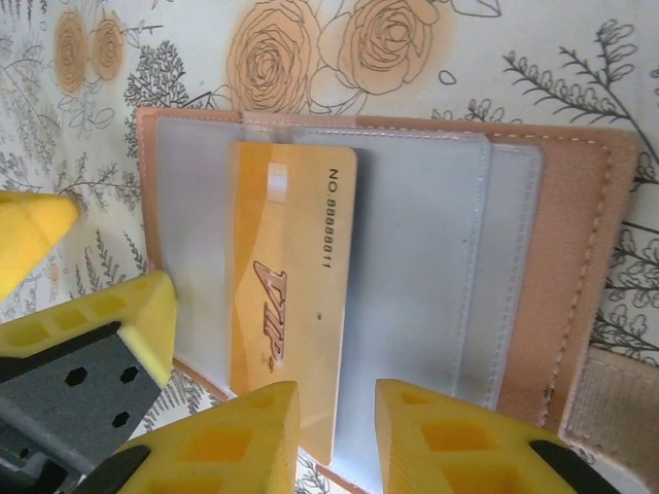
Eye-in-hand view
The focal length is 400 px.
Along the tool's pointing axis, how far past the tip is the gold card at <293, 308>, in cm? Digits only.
2.6
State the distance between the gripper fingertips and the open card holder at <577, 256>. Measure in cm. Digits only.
6.0
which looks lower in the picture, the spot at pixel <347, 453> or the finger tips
the spot at pixel <347, 453>
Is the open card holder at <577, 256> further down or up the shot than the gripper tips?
up
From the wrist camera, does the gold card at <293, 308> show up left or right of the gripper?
left
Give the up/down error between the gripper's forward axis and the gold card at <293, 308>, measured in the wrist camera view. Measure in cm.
up by 0.8
